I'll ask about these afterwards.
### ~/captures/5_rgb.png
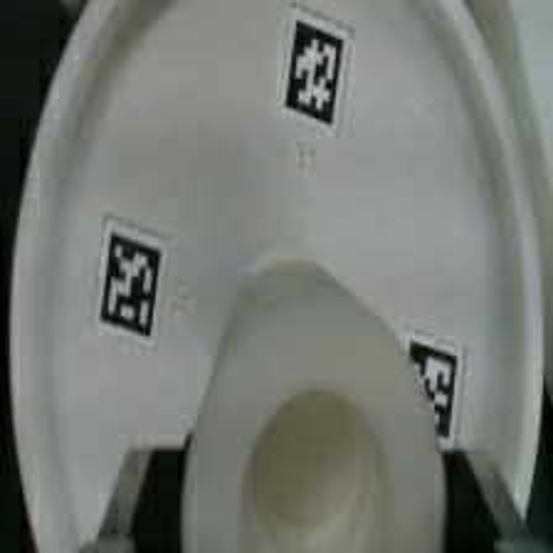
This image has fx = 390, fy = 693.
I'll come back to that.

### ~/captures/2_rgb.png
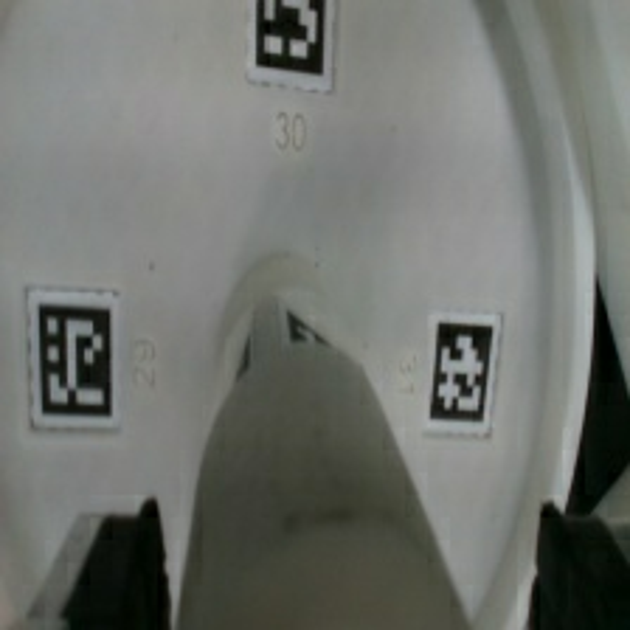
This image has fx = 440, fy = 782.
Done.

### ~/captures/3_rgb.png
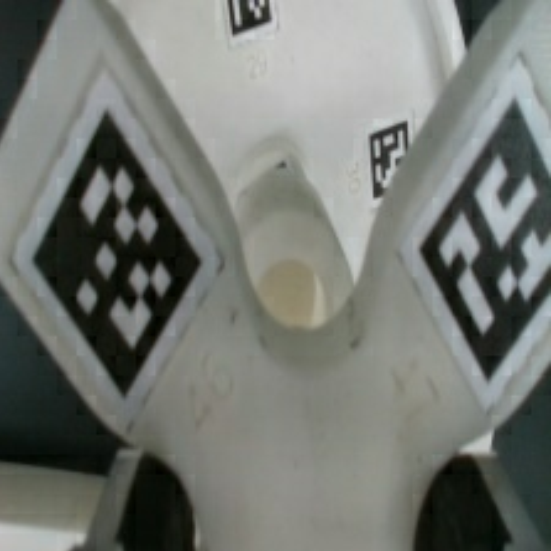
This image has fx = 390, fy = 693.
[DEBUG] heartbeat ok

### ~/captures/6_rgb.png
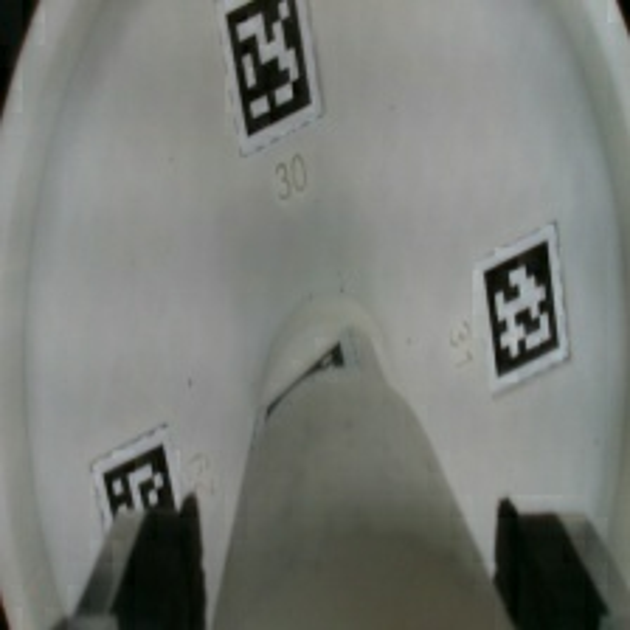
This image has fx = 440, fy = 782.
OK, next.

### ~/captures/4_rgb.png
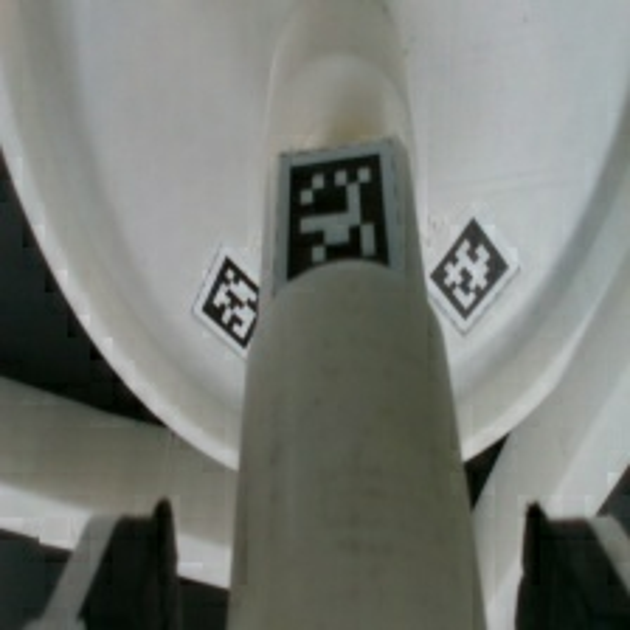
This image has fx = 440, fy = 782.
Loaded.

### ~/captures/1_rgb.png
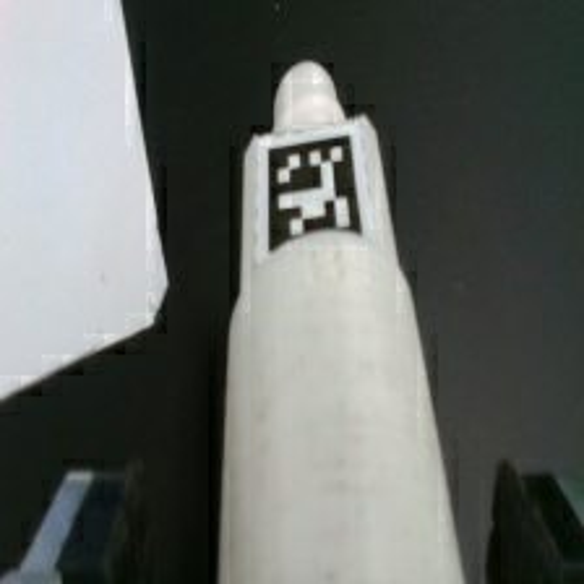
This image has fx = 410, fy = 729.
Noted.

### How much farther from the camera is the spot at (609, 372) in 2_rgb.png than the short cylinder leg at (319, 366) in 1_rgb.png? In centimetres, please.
9.9 centimetres.

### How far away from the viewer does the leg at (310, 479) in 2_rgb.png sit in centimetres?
~5.7 centimetres.

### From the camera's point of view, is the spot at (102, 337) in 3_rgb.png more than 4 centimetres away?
Yes.

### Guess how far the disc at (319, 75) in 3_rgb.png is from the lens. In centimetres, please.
~19.7 centimetres.

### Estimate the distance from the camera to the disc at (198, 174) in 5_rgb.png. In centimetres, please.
~15.6 centimetres.

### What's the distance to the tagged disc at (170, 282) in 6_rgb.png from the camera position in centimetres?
~13.4 centimetres.

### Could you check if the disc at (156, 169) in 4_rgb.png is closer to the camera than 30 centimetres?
Yes.

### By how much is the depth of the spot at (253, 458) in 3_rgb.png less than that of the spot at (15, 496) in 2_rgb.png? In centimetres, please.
6.2 centimetres.

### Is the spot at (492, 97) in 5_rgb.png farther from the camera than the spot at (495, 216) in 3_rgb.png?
Yes.

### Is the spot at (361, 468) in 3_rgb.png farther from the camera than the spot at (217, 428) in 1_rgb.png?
No.

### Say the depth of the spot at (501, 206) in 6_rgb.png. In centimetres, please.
~13.4 centimetres.

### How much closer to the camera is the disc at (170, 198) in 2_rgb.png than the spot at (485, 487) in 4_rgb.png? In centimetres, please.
7.9 centimetres.

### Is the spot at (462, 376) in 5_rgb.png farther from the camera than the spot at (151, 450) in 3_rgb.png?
Yes.

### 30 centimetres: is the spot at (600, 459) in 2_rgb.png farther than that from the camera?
No.

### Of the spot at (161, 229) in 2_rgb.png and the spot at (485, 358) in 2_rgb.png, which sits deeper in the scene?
The spot at (485, 358) in 2_rgb.png.

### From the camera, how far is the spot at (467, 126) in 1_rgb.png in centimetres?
~15.0 centimetres.

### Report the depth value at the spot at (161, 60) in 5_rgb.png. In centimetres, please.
~15.3 centimetres.

